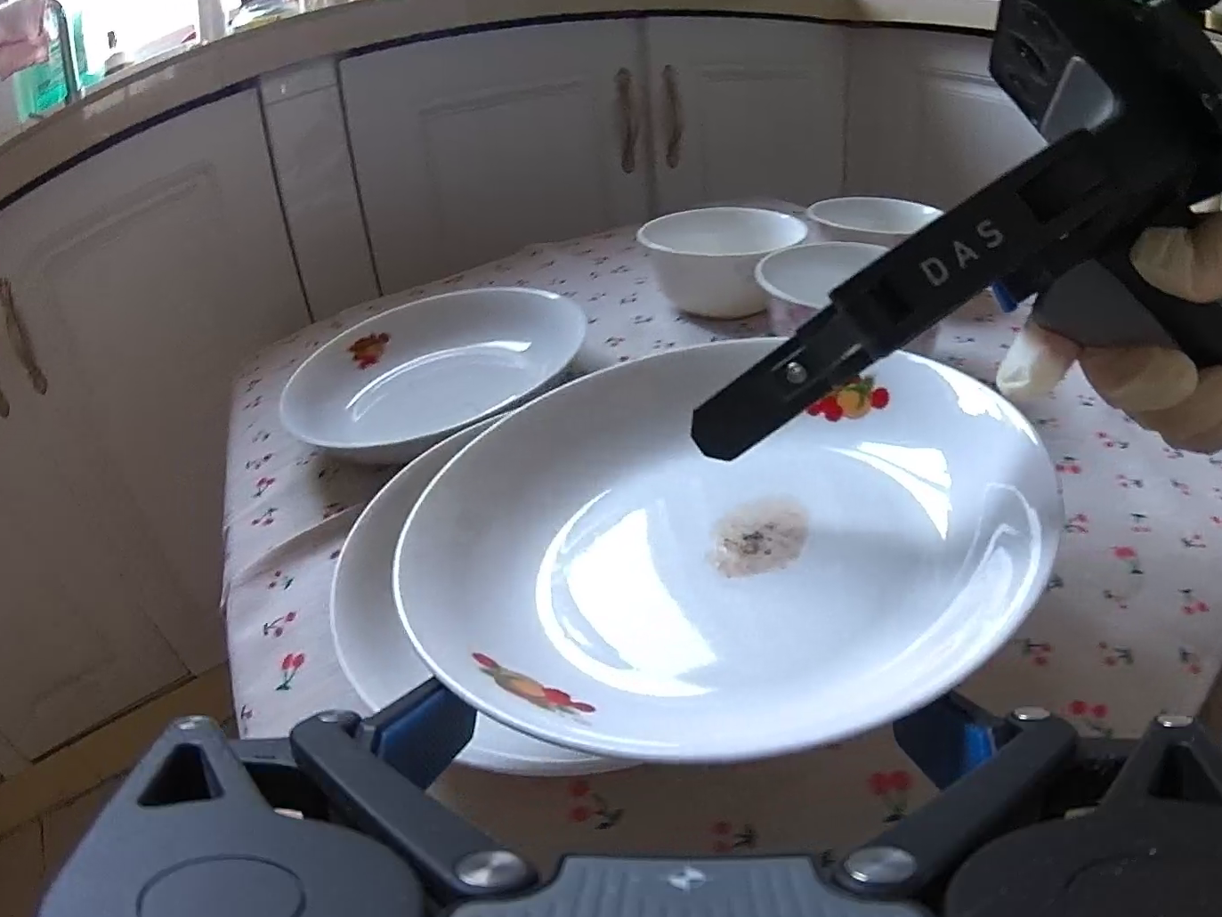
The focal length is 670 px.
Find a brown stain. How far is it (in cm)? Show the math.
Position in the image: (729, 550)
Endpoints: (713, 547), (807, 527)
Size in the image = sqrt((807 - 713)^2 + (547 - 527)^2) = 96 px
Physical size: about 2.7 cm
Depth = focal length * physical size / size in the image = 670 * 2.7 / 96 = 18.8 cm
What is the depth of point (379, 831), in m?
0.067
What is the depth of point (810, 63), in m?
0.831
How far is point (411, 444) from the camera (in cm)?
28.3
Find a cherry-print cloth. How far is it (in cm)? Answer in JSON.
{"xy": [1120, 560], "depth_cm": 23.6}
